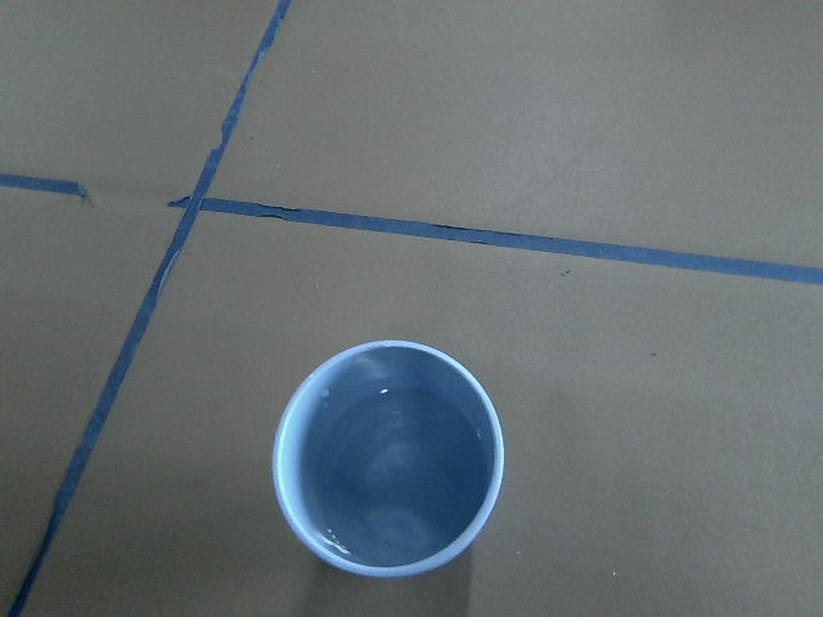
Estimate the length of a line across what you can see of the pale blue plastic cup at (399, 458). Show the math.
Real size ~ 7.6 cm
Endpoints: (273, 458), (503, 458)
Size in the image = 503 - 273 = 230 px
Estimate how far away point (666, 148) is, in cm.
37.1
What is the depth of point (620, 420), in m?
0.299
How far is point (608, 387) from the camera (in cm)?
30.7
